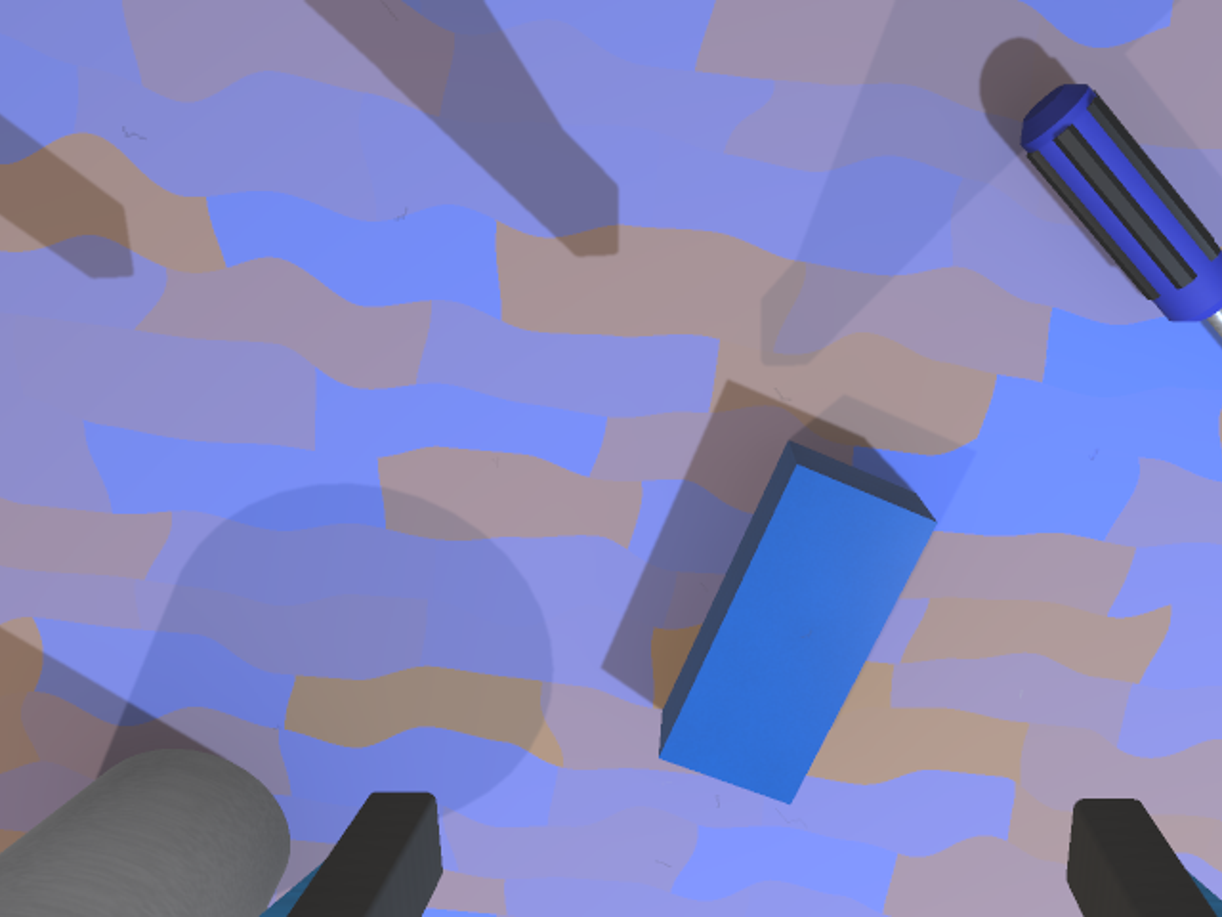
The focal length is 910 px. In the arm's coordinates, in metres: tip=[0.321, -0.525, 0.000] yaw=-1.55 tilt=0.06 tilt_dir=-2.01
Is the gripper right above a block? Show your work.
Block: pixel (793, 623)
Spot straight below the gripper: (731, 555)
Error right in the picture ≈ 0.012 m
Error up in the picture ≈ -0.007 m
Picture right, in the arm's axes = (cos(yaw), sin(yaw)) = (cos(-1.55), sin(-1.55)) = (0.021, -1.000)
Picture up, in the arm's axes = (-sin(yaw), cos(yaw)) = (1.000, 0.021)
Move = error right × picture right + error up × picture up = 0.012 × (0.021, -1.000) + (-0.007) × (1.000, 0.021) = (-0.007, -0.012) m
Target = tip + move = (0.321, -0.525) + (-0.007, -0.012) = (0.314, -0.537) m
Distance to move = √((-0.007)² + (-0.012)²) = 0.014 m
Lined up (within 0.02 m)? 0.014 < 0.02, so yes
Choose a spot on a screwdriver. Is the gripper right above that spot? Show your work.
Screwdriver: pixel (1167, 251)
Spot straight below the gripper: (731, 555)
Error right in the picture ≈ 0.082 m
Error up in the picture ≈ 0.067 m
Picture right, in the arm's axes = (cos(yaw), sin(yaw)) = (cos(-1.55), sin(-1.55)) = (0.021, -1.000)
Picture up, in the arm's axes = (-sin(yaw), cos(yaw)) = (1.000, 0.021)
Move = error right × picture right + error up × picture up = 0.082 × (0.021, -1.000) + 0.067 × (1.000, 0.021) = (0.069, -0.081) m
Target = tip + move = (0.321, -0.525) + (0.069, -0.081) = (0.390, -0.606) m
Distance to move = √(0.069² + (-0.081)²) = 0.106 m
Lined up (within 0.02 m)? 0.106 ≥ 0.02, so no
